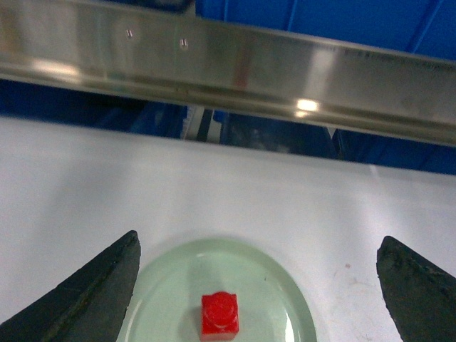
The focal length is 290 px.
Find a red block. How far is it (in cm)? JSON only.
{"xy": [219, 313], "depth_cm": 22.8}
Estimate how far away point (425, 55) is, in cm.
30.8
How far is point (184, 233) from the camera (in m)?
0.330
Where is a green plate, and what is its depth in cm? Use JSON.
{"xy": [285, 284], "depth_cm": 29.6}
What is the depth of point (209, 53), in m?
0.305
